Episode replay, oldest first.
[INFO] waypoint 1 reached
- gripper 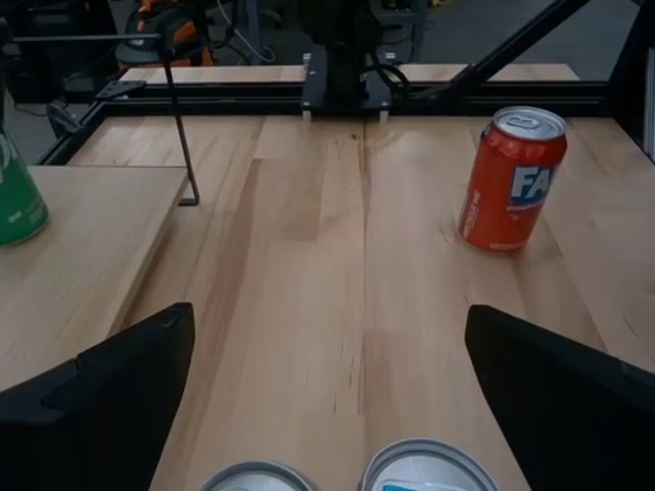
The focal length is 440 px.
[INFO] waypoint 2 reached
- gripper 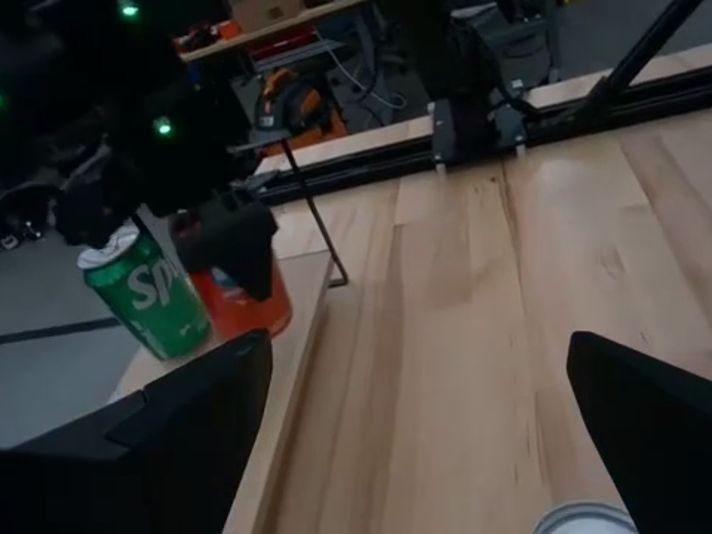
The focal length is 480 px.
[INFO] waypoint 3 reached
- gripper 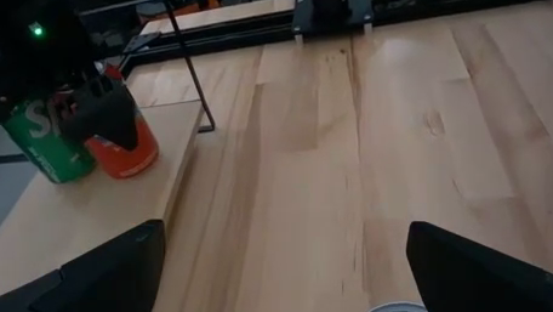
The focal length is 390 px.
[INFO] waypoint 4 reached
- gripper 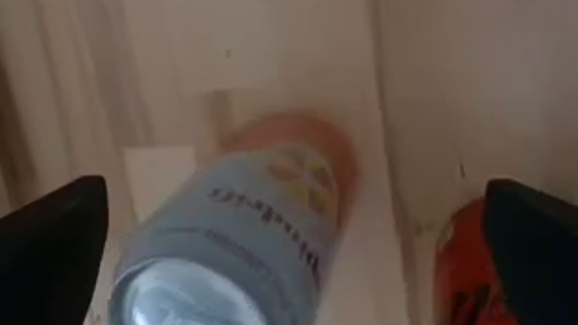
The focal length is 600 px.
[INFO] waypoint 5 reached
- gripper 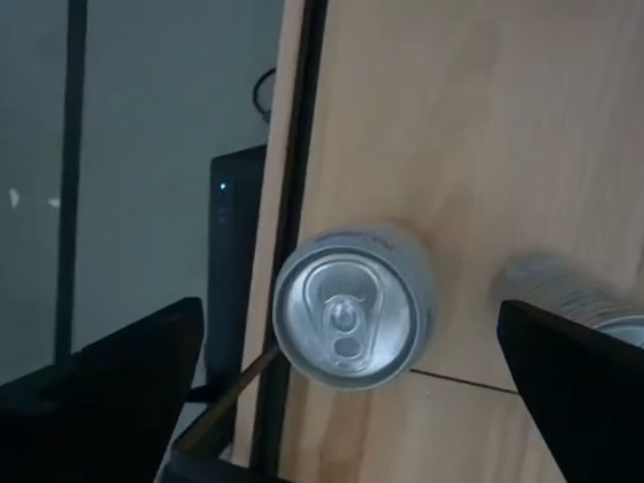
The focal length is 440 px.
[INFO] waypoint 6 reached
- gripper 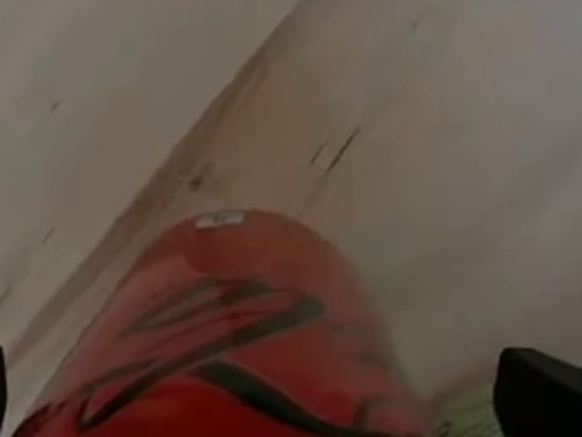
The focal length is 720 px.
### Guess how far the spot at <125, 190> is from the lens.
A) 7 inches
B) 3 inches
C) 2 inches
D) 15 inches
A

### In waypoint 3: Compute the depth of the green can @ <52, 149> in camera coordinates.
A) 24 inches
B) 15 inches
B

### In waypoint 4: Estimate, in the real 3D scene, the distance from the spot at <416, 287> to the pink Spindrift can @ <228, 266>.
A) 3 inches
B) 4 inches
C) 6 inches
C

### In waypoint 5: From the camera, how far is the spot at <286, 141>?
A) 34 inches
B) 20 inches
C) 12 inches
C

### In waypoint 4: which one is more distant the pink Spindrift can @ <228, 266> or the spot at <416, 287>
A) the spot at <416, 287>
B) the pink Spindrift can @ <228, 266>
A

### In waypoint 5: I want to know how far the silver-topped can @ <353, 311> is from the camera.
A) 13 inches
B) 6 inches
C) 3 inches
B

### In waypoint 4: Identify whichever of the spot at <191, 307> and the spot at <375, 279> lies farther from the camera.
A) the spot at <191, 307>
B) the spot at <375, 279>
B

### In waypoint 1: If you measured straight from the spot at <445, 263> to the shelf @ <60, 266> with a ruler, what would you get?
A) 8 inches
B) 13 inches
B

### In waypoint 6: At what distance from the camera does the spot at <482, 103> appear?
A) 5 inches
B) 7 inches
B

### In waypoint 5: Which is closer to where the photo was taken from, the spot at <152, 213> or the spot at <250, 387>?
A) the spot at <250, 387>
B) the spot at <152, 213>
A

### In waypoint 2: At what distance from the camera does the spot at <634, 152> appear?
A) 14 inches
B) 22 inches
B

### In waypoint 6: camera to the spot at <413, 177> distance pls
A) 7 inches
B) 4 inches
A

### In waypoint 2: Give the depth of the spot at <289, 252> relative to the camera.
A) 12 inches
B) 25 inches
B

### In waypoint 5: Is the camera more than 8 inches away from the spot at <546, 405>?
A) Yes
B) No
B

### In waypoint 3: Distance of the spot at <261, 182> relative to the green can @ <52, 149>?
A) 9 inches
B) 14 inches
A

